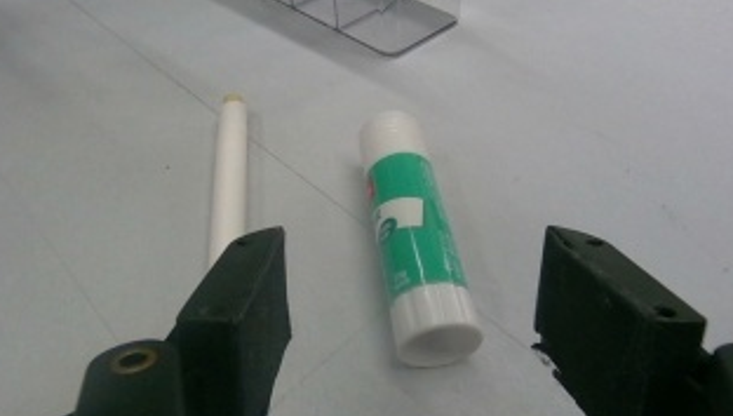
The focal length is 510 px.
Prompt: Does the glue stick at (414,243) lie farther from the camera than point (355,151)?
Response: No.

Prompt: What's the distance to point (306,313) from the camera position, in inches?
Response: Around 6.6 inches.

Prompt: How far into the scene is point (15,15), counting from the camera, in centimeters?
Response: Around 32.6 centimeters.

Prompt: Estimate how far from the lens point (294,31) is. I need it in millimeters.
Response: Around 298 millimeters.

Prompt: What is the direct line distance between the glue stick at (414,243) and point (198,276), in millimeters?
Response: Around 80 millimeters.

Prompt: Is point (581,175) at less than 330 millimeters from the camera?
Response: Yes.

